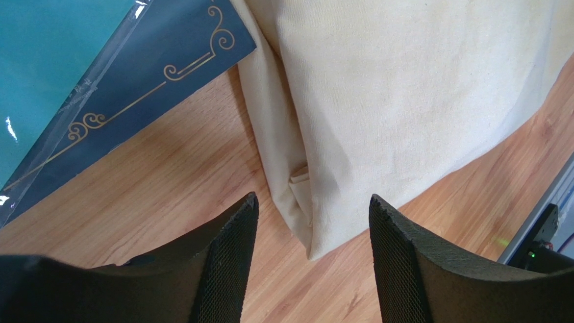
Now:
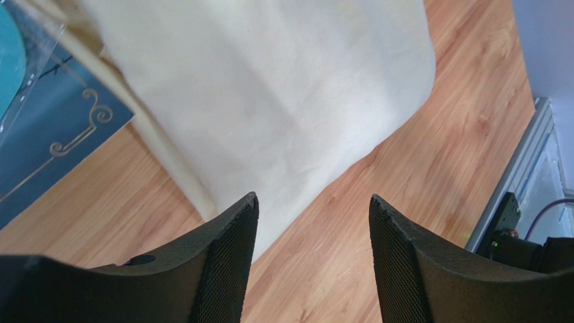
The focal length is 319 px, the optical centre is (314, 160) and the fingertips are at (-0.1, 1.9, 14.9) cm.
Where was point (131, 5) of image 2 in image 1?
out of view
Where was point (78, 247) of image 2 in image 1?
[161, 193]
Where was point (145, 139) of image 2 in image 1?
[245, 85]
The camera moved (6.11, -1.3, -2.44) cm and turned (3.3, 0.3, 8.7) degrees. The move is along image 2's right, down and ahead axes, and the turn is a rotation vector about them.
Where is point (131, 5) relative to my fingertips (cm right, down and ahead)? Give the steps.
Match in image 1: out of view, so can't triangulate
Depth by eye ≈ 15.2 cm
Right of the camera = (x - centre x) · depth / focal length = (131 - 314) · 15.2 / 319 = -8.7 cm
Down from the camera = (y - centre y) · depth / focal length = (5 - 160) · 15.2 / 319 = -7.4 cm
From the fingertips = (right, down, depth) - fingertips = (-8.7, -7.4, 15.2) - (-0.1, 1.9, 14.9) = (-8.6, -9.3, 0.3) cm
Between the fingers? no
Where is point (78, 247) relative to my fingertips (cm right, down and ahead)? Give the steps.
Match in image 1: (161, 193)
Lens distortion: small
Corrected for the turn = (161, 193) rotated by (-3.3, -0.3, -8.7) degrees = (166, 235)
Parallax in x = 166 - 78 = 88 px
Pixels from centre = 166 - 314 = -148 px
Depth = (focal length · move right - pixels from centre · move ahead) / parallax = (319 · 6.11 - (-148) · (-2.44)) / 88 = (1949.09 - 361.12) / 88 = 1587.97 / 88 = 18.0 cm
Right of the camera ≈ -13.5 cm
Down from the camera ≈ 5.0 cm
From the fingertips = (right, down, depth) - fingertips = (-13.5, 5.0, 18.0) - (-0.1, 1.9, 14.9) = (-13.4, 3.1, 3.1) cm
Between the fingers? no
